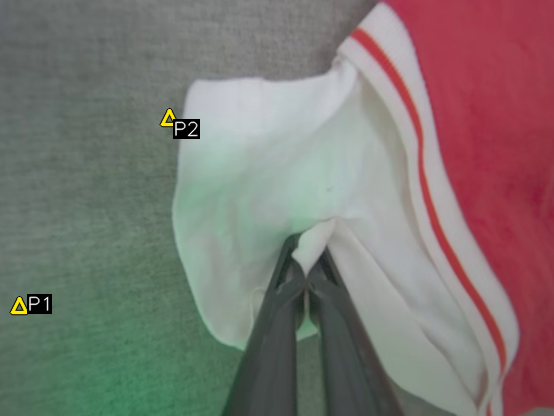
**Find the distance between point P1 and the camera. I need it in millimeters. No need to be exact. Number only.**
79

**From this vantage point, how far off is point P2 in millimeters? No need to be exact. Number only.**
86

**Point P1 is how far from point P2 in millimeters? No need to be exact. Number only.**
64

